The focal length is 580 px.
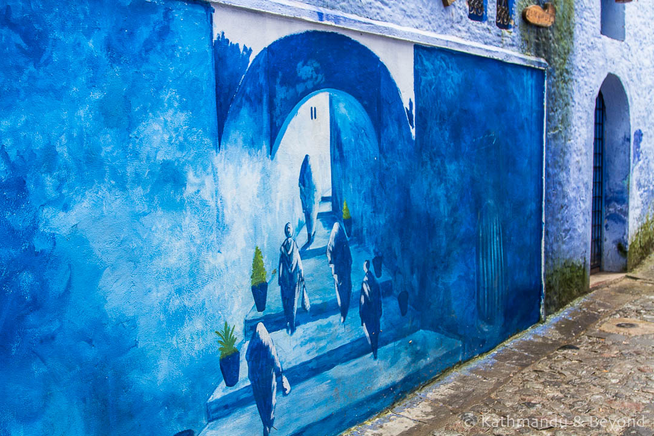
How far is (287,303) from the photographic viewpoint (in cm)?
330

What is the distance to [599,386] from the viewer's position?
4.44 m

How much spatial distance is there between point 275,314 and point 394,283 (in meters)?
1.16

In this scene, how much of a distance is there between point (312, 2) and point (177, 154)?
132cm

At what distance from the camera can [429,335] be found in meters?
4.47

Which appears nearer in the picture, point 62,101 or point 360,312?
point 62,101

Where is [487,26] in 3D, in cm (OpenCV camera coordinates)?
(141, -169, 509)

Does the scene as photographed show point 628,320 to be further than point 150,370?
Yes

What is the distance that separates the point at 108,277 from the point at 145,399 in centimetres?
61

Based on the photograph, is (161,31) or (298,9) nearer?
(161,31)

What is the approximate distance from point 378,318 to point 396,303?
0.22 meters

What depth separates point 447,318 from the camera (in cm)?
468

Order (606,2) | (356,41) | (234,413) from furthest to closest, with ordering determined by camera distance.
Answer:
(606,2), (356,41), (234,413)

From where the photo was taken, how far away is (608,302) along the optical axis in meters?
6.82

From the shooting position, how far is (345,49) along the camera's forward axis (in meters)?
3.63

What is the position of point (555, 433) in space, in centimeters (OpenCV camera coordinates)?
(146, 138, 370)

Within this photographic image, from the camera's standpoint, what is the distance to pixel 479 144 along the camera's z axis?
503cm

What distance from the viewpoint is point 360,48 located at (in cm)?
373

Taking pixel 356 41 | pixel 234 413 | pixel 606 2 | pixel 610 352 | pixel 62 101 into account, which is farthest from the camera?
pixel 606 2

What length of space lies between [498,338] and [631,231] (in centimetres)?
418

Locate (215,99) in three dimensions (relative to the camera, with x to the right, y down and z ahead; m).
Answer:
(-0.55, -0.59, 2.88)

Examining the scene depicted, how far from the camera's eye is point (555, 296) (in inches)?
253

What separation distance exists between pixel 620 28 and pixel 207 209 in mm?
7153
